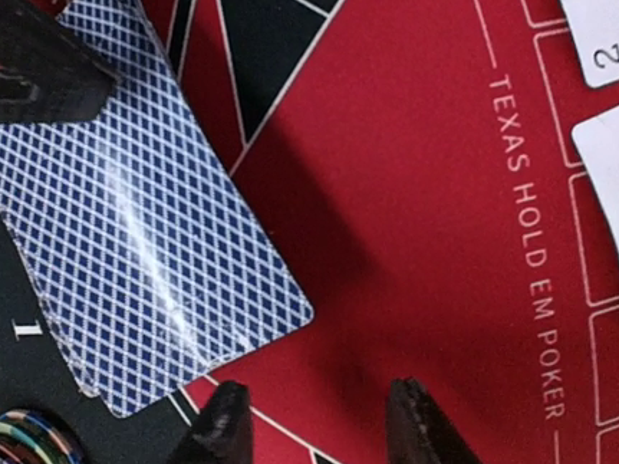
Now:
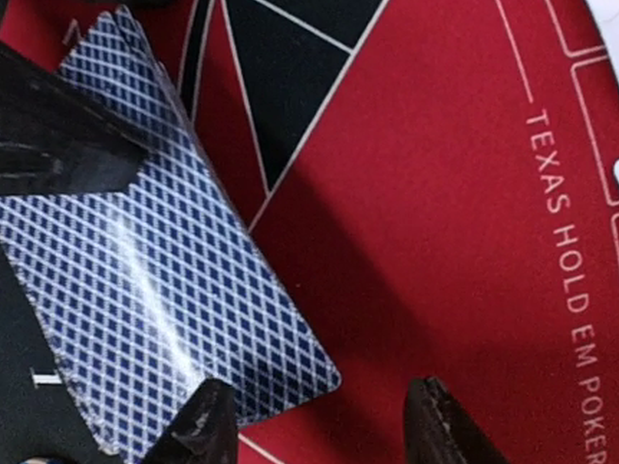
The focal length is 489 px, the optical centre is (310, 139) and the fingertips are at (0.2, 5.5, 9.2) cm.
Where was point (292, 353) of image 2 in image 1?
[268, 289]
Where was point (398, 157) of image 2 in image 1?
[368, 114]
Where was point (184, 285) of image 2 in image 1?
[166, 225]
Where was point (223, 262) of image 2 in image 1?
[204, 203]
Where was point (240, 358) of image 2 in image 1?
[218, 296]
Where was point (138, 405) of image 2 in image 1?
[119, 346]
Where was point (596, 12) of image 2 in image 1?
out of view
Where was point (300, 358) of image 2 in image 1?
[275, 294]
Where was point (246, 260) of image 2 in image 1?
[226, 200]
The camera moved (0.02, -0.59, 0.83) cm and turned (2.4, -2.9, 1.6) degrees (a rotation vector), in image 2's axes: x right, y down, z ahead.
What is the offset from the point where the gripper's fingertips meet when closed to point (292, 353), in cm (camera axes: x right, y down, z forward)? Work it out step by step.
Same point in image 1: (268, 289)
Lens distortion: too large to triangulate
Estimated depth ≈ 9.2 cm
Right of the camera ≈ -0.4 cm
Down from the camera ≈ 4.3 cm
From the fingertips = (right, down, depth) - fingertips = (-0.4, 4.3, 9.2) - (0.2, 5.5, 9.2) = (-0.6, -1.2, 0.0) cm
If I closed now, would that point be between the fingertips? maybe
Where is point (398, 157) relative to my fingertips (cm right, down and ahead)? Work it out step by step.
Same point in image 1: (368, 114)
Lens distortion: small
Corrected for the turn = (368, 114) rotated by (-2.4, 2.9, -1.6) degrees = (393, 132)
Shift in y = 132 - 157 = -25 px
Pixels from centre = 132 - 139 = -7 px
Depth = (focal length * move down - pixels from centre * move ahead) / shift = (489 * (-0.59) - (-7) * 0.83) / (-25) = (-288.51 - (-5.81)) / (-25) = -282.7 / (-25) = 11.3 cm
Right of the camera = (x - centre x) * depth / focal length = (398 - 310) * 11.3 / 489 = 2.0 cm
Down from the camera = (y - centre y) * depth / focal length = (157 - 139) * 11.3 / 489 = 0.4 cm
From the fingertips = (right, down, depth) - fingertips = (2.0, 0.4, 11.3) - (0.2, 5.5, 9.2) = (1.8, -5.1, 2.1) cm
If I closed now, would that point be between the fingertips? no
